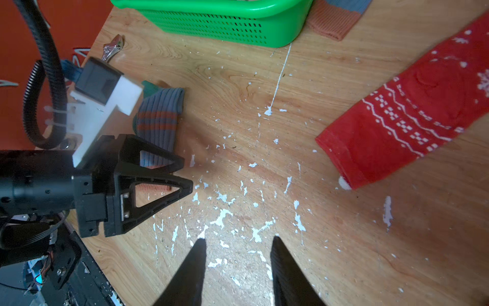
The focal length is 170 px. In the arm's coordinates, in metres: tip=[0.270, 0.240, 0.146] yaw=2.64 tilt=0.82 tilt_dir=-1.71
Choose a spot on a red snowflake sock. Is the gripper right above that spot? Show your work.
Red snowflake sock: pixel (423, 107)
Going straight down, the gripper lands at: (277, 223)
Error right in the image ≈ 0.163 m
Error up in the image ≈ 0.116 m
Image right, in the arm's axes = (cos(yaw), sin(yaw)) = (cos(2.64), sin(2.64)) = (-0.877, 0.481)
Image up, in the arm's axes = (-sin(yaw), cos(yaw)) = (-0.481, -0.877)
Move = error right × image right + error up × image up = 0.163 × (-0.877, 0.481) + 0.116 × (-0.481, -0.877) = (-0.199, -0.023) m
Goal = tip + move = (0.270, 0.240) + (-0.199, -0.023) = (0.071, 0.217) m
Distance to move = √((-0.199)² + (-0.023)²) = 0.200 m
Lined up (within 0.02 m)? 0.200 ≥ 0.02, so no
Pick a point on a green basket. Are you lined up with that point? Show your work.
Green basket: pixel (236, 27)
Going straight down, the gripper lands at: (277, 223)
Error right in the image ≈ -0.035 m
Error up in the image ≈ 0.247 m
Image right, in the arm's axes = (cos(yaw), sin(yaw)) = (cos(2.64), sin(2.64)) = (-0.877, 0.481)
Image up, in the arm's axes = (-sin(yaw), cos(yaw)) = (-0.481, -0.877)
Move = error right × image right + error up × image up = -0.035 × (-0.877, 0.481) + 0.247 × (-0.481, -0.877) = (-0.088, -0.233) m
Goal = tip + move = (0.270, 0.240) + (-0.088, -0.233) = (0.182, 0.007) m
Distance to move = √((-0.088)² + (-0.233)²) = 0.249 m
Lined up (within 0.02 m)? 0.249 ≥ 0.02, so no
